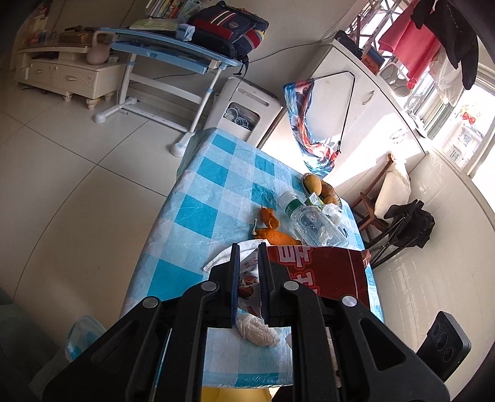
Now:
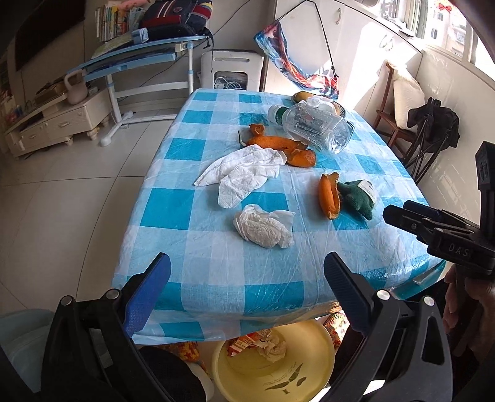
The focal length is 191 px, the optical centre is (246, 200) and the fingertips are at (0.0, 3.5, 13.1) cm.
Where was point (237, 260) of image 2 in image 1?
[234, 354]
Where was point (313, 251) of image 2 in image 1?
[289, 351]
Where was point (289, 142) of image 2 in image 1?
[293, 242]
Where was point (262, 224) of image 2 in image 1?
[261, 330]
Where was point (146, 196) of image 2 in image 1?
[151, 268]
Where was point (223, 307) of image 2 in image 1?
[217, 385]
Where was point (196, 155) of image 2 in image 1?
[206, 229]
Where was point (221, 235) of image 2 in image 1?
[223, 331]
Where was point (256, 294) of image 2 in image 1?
[245, 380]
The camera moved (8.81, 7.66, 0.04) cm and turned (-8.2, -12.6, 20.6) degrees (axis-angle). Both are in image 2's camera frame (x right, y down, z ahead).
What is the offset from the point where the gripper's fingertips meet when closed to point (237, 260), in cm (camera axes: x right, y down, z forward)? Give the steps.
Same point in image 1: (234, 354)
Lens distortion: too large to triangulate
Depth ≈ 17.4 cm
Right of the camera = (x − centre x) × depth ÷ focal length = (237 − 246) × 17.4 ÷ 191 = -0.8 cm
Down from the camera = (y − centre y) × depth ÷ focal length = (260 − 200) × 17.4 ÷ 191 = 5.5 cm
Offset = (right, down, depth) − fingertips = (-0.8, 5.5, 17.4) − (0.0, 3.5, 13.1) = (-0.8, 2.0, 4.3) cm
Is that point where the fingertips would close? no
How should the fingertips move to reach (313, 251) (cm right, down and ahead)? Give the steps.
Same point in image 1: (289, 351)
Lens distortion: too large to triangulate
Depth ≈ 18.7 cm
Right of the camera ≈ 7.1 cm
Down from the camera ≈ 5.4 cm
Offset = (right, down, depth) − fingertips = (7.1, 5.4, 18.7) − (0.0, 3.5, 13.1) = (7.1, 1.9, 5.6) cm
Is that point where the fingertips would close? no
